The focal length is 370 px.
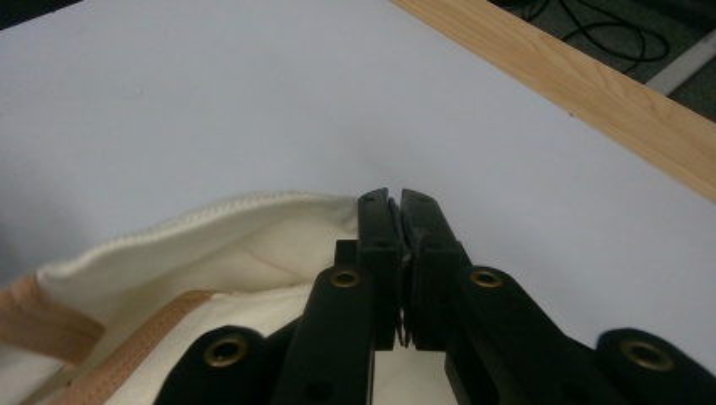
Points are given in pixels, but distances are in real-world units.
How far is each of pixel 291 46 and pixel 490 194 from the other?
20.6 centimetres

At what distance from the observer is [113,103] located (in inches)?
11.11

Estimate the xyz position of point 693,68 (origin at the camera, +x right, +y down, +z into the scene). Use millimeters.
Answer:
(1051, -419, 1144)

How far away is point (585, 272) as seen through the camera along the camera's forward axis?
0.663 ft

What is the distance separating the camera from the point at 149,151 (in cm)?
25.6

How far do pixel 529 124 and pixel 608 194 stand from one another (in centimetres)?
6.9

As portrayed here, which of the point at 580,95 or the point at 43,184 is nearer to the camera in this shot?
the point at 43,184

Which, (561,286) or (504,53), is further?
(504,53)

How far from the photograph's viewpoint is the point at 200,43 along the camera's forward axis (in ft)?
1.041

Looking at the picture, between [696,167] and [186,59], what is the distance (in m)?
0.401

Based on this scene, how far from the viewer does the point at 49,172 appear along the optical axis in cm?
24.8

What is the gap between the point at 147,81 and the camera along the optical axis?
0.294m

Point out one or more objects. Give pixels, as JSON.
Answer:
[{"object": "stitched cream hem", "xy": [254, 228]}]

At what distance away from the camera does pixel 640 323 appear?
18.8 cm

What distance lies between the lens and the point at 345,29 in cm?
32.1

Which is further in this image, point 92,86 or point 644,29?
point 644,29

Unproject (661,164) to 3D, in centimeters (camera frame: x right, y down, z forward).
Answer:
(22.1, -2.7, 26.5)

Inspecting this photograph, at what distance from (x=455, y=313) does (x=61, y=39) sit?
1.362 ft
